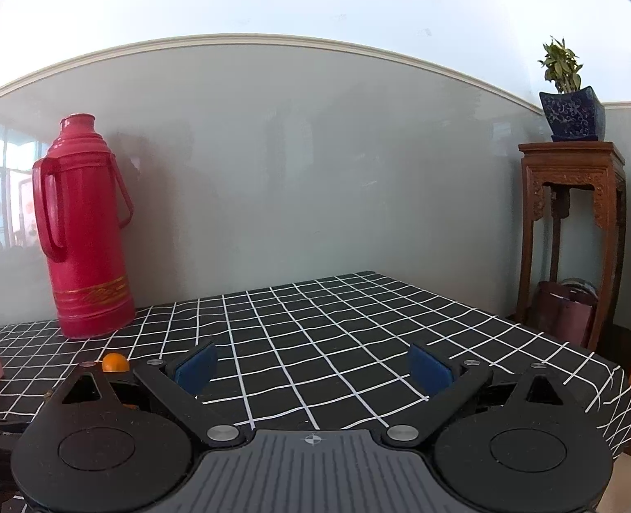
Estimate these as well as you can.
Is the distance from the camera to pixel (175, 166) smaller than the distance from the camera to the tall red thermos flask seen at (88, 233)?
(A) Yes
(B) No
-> (B)
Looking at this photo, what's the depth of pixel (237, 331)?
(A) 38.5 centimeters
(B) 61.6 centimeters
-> (A)
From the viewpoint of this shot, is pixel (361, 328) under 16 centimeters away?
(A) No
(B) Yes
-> (A)
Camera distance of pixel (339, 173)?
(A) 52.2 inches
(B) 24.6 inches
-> (B)
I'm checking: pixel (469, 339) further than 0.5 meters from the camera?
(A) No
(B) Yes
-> (A)
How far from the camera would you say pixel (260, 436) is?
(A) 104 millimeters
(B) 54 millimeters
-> (B)
